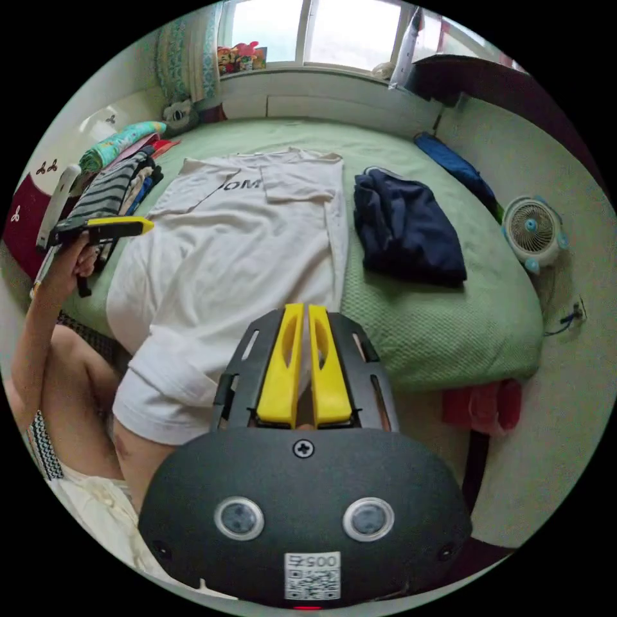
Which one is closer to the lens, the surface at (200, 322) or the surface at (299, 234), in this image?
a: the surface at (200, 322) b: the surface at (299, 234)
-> a
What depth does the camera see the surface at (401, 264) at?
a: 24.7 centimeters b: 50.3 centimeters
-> a
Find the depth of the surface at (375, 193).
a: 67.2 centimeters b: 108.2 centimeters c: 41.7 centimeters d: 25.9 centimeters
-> d
